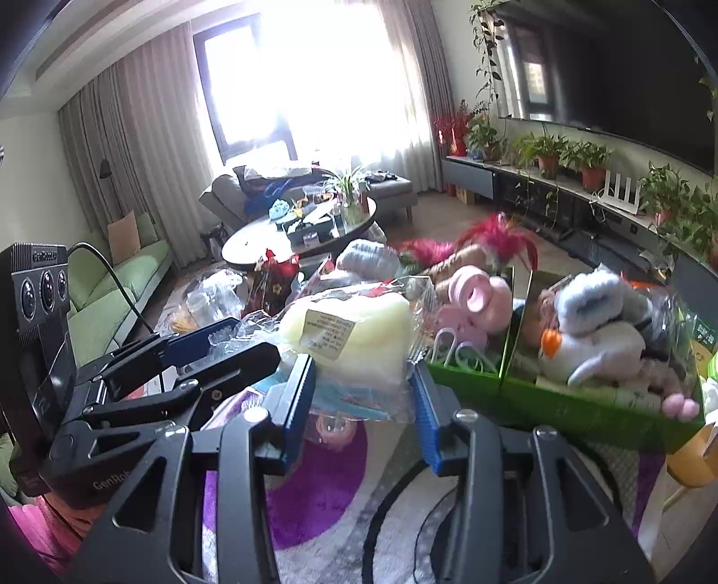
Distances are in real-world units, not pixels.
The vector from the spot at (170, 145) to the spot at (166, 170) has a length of 0.23 m.
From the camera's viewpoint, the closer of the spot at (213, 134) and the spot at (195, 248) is the spot at (213, 134).
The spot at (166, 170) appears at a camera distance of 1.85 m.
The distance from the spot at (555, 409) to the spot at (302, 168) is 1.78 m.
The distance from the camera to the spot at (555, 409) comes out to 0.20 m.
